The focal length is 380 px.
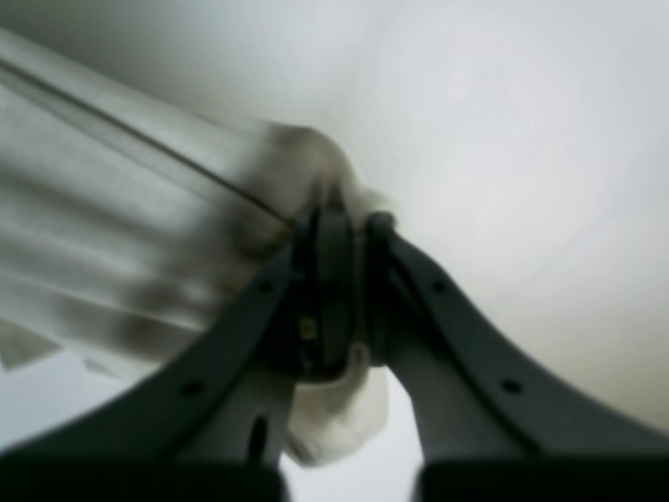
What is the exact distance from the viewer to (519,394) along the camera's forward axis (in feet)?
0.19

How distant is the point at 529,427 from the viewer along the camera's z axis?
5.0 centimetres

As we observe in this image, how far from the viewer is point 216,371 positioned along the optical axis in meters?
0.06

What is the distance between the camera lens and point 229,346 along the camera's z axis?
69 mm

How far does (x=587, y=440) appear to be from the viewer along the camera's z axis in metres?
0.05

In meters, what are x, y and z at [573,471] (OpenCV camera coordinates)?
(0.024, 0.022, 0.036)

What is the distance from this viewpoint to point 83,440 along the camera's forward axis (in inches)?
1.97

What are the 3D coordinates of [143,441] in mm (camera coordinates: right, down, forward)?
(-24, 25, 50)

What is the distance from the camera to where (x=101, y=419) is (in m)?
0.05

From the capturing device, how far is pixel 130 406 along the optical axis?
56 millimetres
